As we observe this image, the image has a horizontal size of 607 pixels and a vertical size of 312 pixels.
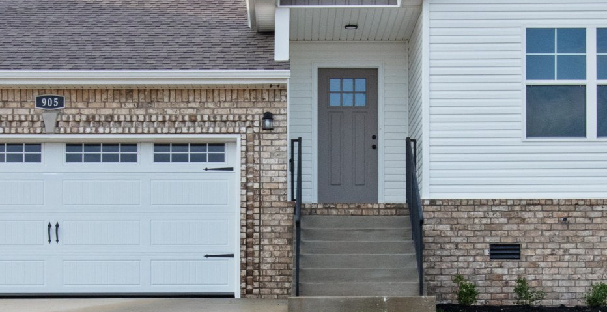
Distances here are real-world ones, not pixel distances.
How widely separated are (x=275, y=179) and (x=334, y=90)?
212 centimetres

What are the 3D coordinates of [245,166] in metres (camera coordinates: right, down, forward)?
(-0.75, 0.13, 11.87)

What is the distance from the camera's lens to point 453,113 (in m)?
11.3

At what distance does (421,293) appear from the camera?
10.3 meters

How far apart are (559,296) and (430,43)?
348cm

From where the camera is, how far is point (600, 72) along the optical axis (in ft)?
37.2

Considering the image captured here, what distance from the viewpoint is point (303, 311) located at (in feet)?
32.2

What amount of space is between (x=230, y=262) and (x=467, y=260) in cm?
302

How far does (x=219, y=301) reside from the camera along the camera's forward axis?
11335mm

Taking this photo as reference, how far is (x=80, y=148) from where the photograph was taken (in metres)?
12.1

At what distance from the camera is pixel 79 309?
1082 cm

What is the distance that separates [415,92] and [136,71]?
12.1 ft

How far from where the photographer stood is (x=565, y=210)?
447 inches

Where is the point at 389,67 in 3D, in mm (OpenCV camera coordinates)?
(1234, -1276, 13294)

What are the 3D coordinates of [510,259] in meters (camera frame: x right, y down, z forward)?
(2.53, 1.27, 11.34)

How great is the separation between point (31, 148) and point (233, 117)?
268 cm

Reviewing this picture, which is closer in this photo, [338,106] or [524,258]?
[524,258]

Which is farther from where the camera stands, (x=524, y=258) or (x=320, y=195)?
(x=320, y=195)

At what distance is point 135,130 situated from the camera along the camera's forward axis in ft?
39.1

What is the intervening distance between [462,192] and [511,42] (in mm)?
1945
